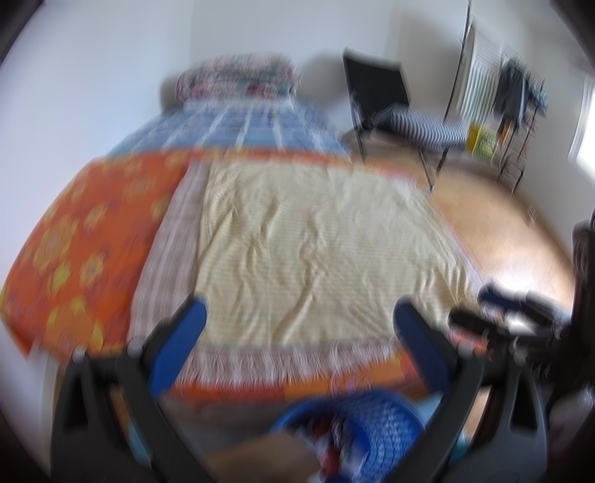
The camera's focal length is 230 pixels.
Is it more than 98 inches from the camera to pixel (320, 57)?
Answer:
no
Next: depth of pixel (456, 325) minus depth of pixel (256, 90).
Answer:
-39.5 inches
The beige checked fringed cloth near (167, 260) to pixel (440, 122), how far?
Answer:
51.1 inches
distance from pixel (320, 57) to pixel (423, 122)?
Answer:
42.3 inches
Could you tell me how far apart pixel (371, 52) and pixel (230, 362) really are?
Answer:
82.7 inches
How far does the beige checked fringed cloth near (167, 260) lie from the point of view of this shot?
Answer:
12.5 inches
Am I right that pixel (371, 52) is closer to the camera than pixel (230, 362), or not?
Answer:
no
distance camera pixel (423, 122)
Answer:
35.8 inches
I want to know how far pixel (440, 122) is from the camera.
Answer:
36.7 inches
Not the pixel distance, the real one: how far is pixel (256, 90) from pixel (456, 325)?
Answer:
55.3 inches
